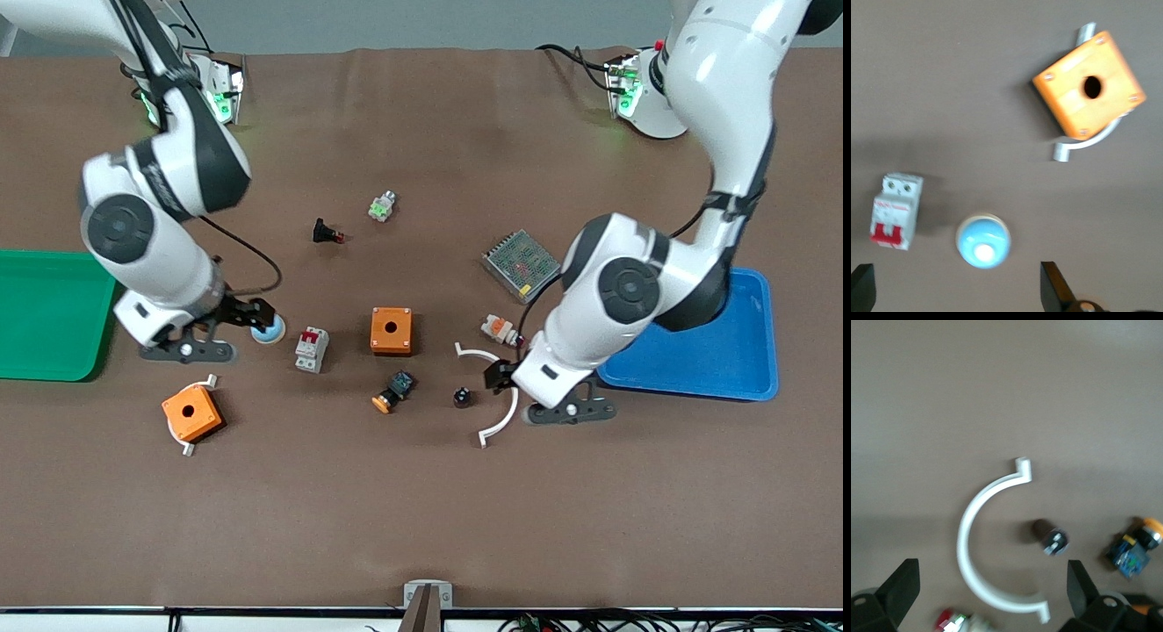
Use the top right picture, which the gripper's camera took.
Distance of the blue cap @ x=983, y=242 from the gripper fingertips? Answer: That's about 161 mm.
